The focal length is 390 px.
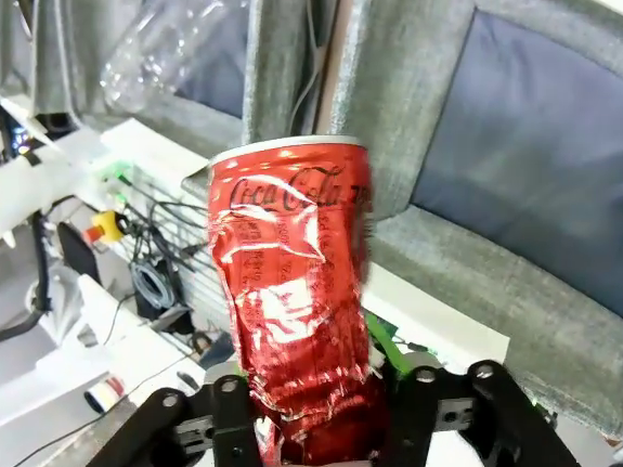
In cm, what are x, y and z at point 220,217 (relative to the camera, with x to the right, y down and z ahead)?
(-2.4, -0.4, 10.5)

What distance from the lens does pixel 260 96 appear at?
9.97 inches

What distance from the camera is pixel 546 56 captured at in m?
0.211

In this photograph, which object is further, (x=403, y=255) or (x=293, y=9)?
(x=403, y=255)

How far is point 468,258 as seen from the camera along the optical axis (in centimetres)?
29.4

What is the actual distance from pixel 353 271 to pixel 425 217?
0.219m

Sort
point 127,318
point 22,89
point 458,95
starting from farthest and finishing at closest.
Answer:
point 127,318 → point 22,89 → point 458,95

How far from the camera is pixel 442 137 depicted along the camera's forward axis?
278mm

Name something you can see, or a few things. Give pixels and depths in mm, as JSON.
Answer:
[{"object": "red can", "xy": [293, 293], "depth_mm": 103}]

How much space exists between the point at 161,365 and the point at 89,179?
18.42 inches

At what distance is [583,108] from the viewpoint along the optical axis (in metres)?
0.212

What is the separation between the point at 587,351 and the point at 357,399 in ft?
0.828

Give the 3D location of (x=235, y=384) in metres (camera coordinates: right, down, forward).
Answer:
(-0.022, 0.044, 0.109)

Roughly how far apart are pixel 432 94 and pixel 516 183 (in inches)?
3.49

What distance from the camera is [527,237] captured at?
0.274 metres

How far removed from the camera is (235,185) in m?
0.102

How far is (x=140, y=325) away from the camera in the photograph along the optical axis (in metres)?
0.856
